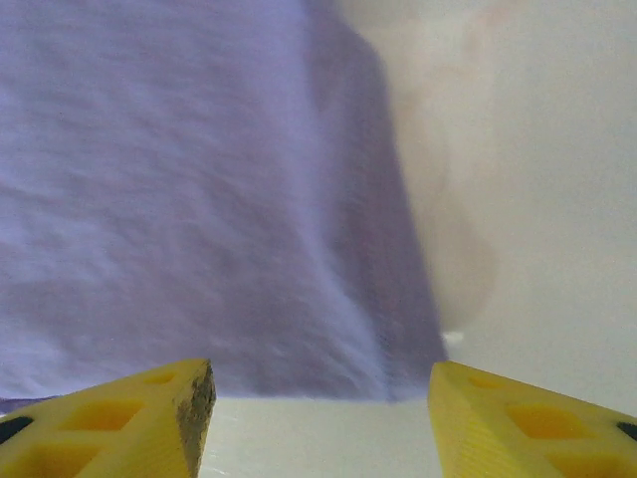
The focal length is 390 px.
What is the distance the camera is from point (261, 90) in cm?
12.2

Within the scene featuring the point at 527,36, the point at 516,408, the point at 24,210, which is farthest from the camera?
the point at 24,210

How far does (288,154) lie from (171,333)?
77 millimetres

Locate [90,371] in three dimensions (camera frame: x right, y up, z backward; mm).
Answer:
(-86, -51, -148)

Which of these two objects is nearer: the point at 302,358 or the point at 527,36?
the point at 527,36

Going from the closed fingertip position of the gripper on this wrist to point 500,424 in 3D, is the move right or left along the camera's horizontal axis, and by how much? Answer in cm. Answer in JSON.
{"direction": "right", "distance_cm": 2.9}

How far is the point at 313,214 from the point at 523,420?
8.2 cm

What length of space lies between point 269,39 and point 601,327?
14.5 cm

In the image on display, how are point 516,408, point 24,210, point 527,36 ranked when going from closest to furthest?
point 516,408
point 527,36
point 24,210

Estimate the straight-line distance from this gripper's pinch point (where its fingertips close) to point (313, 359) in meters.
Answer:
0.049

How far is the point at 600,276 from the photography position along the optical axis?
128mm

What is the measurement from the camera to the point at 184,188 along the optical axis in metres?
0.130

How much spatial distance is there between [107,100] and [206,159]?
3.7cm

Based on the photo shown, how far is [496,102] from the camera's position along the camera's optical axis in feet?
0.388

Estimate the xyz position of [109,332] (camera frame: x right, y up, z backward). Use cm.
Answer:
(-7.7, -3.4, -14.4)

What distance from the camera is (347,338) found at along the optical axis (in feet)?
0.454

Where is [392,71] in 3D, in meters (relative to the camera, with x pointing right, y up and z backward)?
(0.023, 0.051, -0.118)

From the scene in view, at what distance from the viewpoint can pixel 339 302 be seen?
0.136 m

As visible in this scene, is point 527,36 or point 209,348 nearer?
point 527,36

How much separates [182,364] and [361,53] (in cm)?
9.9

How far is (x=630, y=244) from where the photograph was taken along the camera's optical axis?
0.411ft

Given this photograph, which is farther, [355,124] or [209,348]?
[209,348]

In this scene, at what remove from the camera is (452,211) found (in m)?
0.127

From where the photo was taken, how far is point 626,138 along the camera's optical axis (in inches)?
4.65

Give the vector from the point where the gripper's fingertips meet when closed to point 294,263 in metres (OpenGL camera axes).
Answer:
(-0.009, 0.025, -0.040)

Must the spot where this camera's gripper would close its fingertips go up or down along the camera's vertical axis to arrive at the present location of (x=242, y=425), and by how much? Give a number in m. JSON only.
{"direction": "down", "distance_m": 0.038}

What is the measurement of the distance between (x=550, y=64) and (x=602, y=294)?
0.251 feet
